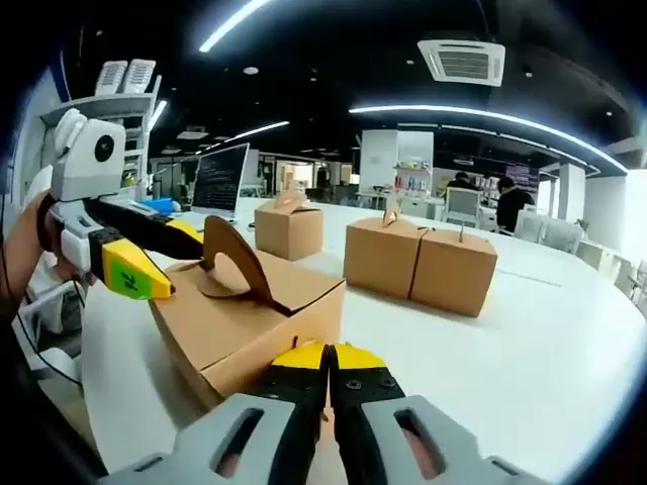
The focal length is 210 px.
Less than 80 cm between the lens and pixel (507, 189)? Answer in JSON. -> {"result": false}
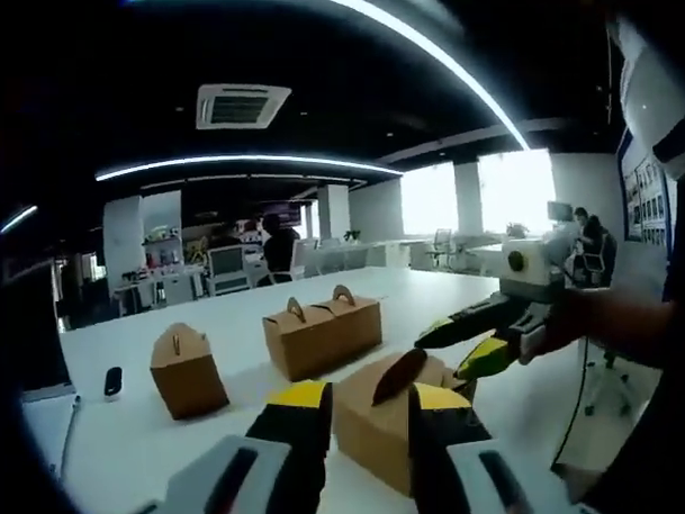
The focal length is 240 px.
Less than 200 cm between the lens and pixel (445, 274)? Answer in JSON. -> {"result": true}
